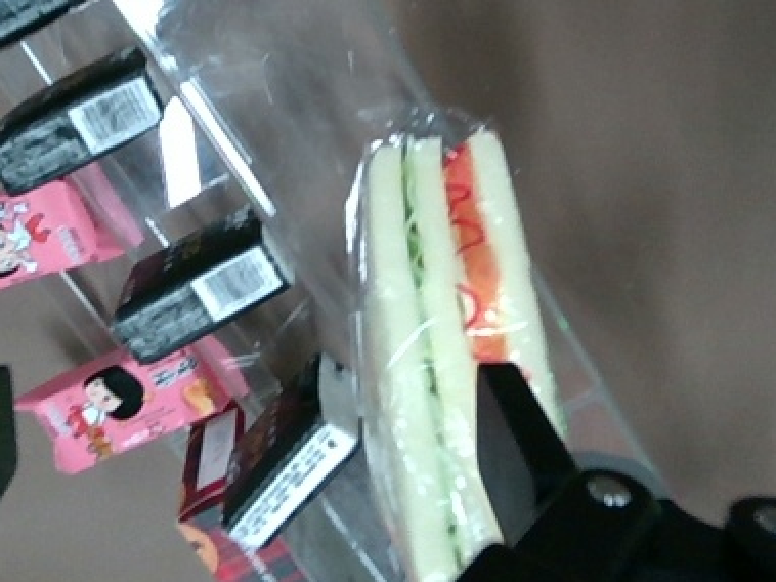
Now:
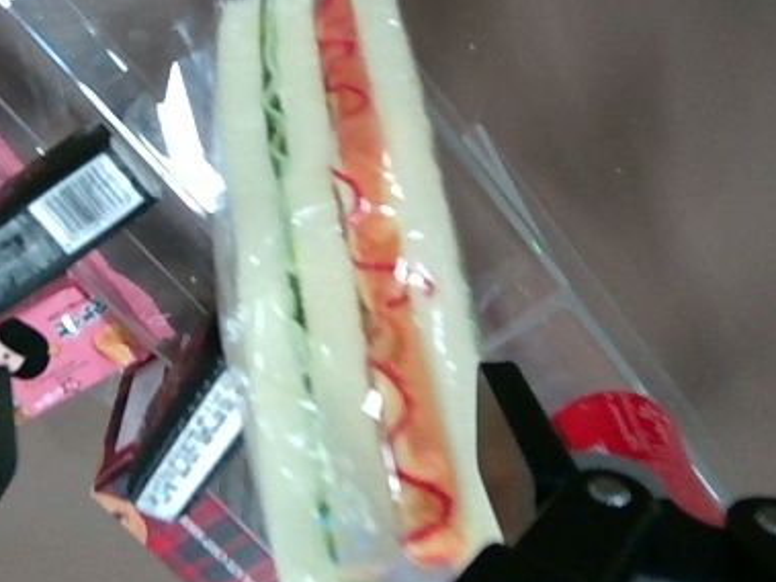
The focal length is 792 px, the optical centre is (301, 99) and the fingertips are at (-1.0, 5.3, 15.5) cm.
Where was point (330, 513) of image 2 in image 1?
[456, 532]
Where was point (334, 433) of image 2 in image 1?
[461, 476]
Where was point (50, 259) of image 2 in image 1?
[200, 324]
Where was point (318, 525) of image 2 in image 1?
[449, 540]
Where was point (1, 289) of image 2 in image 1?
[157, 345]
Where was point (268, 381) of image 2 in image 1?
[411, 435]
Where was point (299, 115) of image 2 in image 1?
[433, 241]
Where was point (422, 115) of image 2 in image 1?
[524, 250]
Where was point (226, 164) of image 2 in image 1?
[377, 272]
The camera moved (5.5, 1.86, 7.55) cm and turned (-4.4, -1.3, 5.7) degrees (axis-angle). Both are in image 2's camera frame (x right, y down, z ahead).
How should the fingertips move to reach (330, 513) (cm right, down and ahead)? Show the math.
Match in image 1: (456, 532)
Lens distortion: small
Without the rotation = (456, 532) rotated by (4.4, 1.3, -5.7) degrees = (507, 441)
Shift in x = 507 − 330 = 177 px
Pixels from centre = 507 − 301 = 206 px
Depth = (focal length × move right − pixels from centre × move ahead) ÷ shift = (792 × 5.5 − 206 × 7.55) ÷ 177 = (4356 − 1555.3) ÷ 177 = 2800.7 ÷ 177 = 15.8 cm
Right of the camera = (x − centre x) × depth ÷ focal length = (330 − 301) × 15.8 ÷ 792 = 0.6 cm
Down from the camera = (y − centre y) × depth ÷ focal length = (513 − 99) × 15.8 ÷ 792 = 8.3 cm
Offset = (right, down, depth) − fingertips = (0.6, 8.3, 15.8) − (-1.0, 5.3, 15.5) = (1.6, 3.0, 0.3) cm
Between the fingers? no
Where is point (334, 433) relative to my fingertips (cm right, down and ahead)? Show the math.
Match in image 1: (461, 476)
Lens distortion: small
Without the rotation = (461, 476) rotated by (4.4, 1.3, -5.7) degrees = (507, 388)
Shift in x = 507 − 334 = 173 px
Pixels from centre = 507 − 301 = 206 px
Depth = (focal length × move right − pixels from centre × move ahead) ÷ shift = (792 × 5.5 − 206 × 7.55) ÷ 173 = (4356 − 1555.3) ÷ 173 = 2800.7 ÷ 173 = 16.2 cm
Right of the camera = (x − centre x) × depth ÷ focal length = (334 − 301) × 16.2 ÷ 792 = 0.7 cm
Down from the camera = (y − centre y) × depth ÷ focal length = (433 − 99) × 16.2 ÷ 792 = 6.8 cm
Offset = (right, down, depth) − fingertips = (0.7, 6.8, 16.2) − (-1.0, 5.3, 15.5) = (1.7, 1.5, 0.7) cm
Between the fingers? maybe
